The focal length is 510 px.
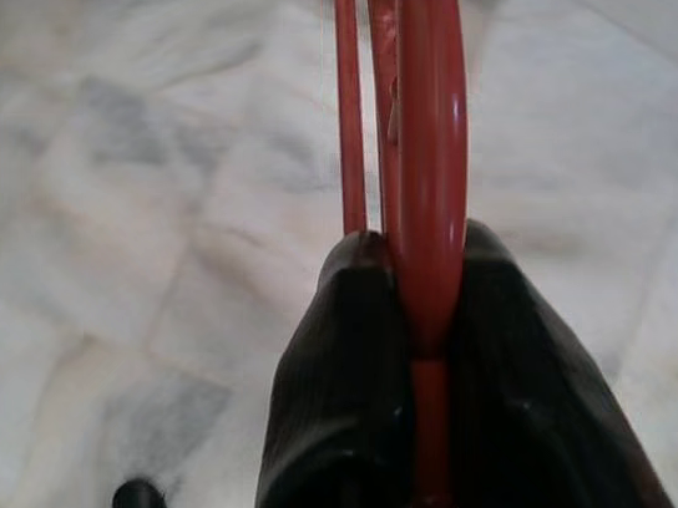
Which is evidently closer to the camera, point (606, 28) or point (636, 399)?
point (636, 399)

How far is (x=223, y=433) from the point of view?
672mm

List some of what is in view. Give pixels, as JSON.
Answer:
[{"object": "red plastic hanger", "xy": [426, 141]}]

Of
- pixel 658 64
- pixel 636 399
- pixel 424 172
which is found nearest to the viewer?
pixel 424 172

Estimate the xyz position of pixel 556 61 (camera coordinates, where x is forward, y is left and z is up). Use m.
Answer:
(0.788, -0.335, 0.297)

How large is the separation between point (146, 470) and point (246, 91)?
556mm

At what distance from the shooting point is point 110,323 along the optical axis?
2.311 feet

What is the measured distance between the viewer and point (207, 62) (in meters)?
0.782

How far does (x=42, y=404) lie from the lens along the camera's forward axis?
0.687 metres

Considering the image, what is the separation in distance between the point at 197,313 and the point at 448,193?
26.48 inches

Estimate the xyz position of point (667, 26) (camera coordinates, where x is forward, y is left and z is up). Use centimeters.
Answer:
(80.7, -51.5, 35.7)

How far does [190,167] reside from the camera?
29.44 inches

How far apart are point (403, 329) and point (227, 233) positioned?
2.215ft

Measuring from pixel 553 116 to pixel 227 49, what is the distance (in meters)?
0.510

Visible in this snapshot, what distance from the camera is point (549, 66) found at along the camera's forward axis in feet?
2.576

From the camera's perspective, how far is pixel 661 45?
0.802m

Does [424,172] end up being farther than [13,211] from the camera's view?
No

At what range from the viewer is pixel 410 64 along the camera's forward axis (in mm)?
64
